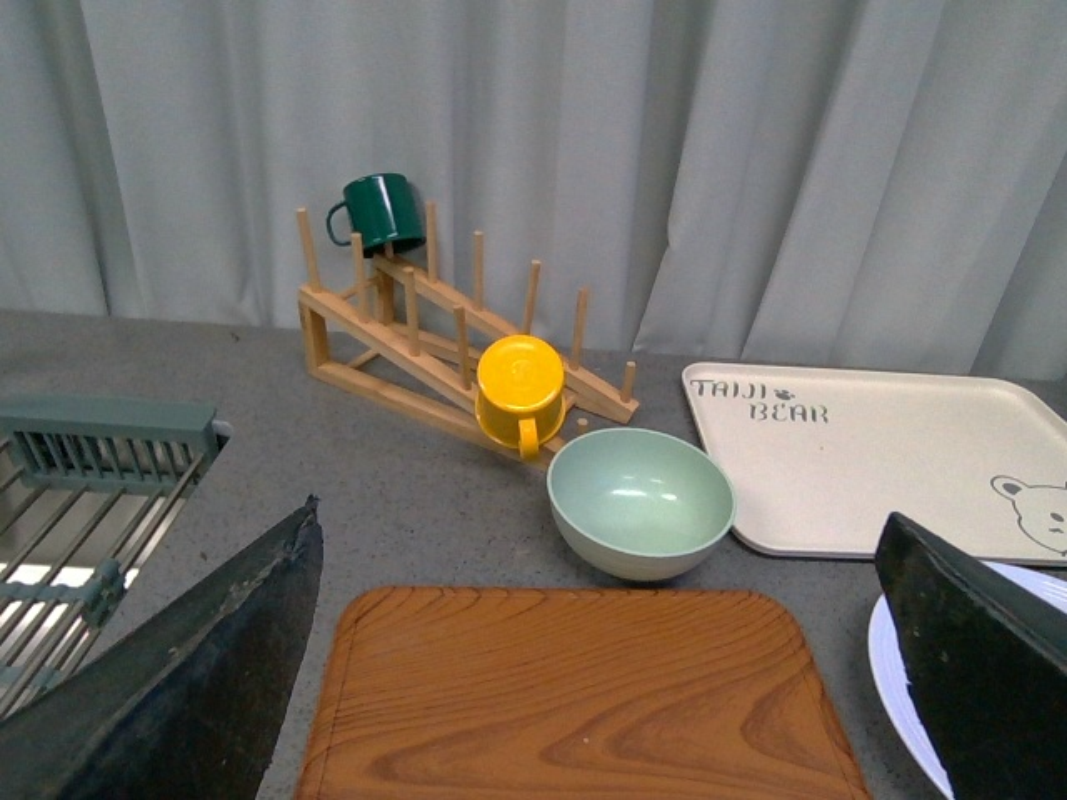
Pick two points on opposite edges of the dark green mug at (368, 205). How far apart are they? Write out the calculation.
Actual size ≈ 7.1 cm
Opposite edges: (361, 178), (380, 249)
Size in the image = √((380 − 361)² + (249 − 178)²) = 73 px
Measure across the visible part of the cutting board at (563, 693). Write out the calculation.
Actual size ≈ 30.1 cm
Opposite edges: (322, 693), (826, 693)
Size in the image = 826 − 322 = 504 px
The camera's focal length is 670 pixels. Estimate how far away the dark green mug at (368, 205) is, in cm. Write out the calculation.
Distance from the camera = focal length × actual size / size in the image = 670 × 7.1 / 73 = 65.2 cm
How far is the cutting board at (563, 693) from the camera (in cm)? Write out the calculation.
Distance from the camera = focal length × actual size / size in the image = 670 × 30.1 / 504 = 40.0 cm
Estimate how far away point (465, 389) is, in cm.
58.3
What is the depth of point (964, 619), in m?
0.080
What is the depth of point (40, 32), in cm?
61.8
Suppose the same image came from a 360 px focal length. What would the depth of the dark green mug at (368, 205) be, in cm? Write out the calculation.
Distance from the camera = focal length × actual size / size in the image = 360 × 7.1 / 73 = 35.0 cm
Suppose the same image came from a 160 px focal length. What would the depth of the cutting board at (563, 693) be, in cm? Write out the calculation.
Distance from the camera = focal length × actual size / size in the image = 160 × 30.1 / 504 = 9.6 cm
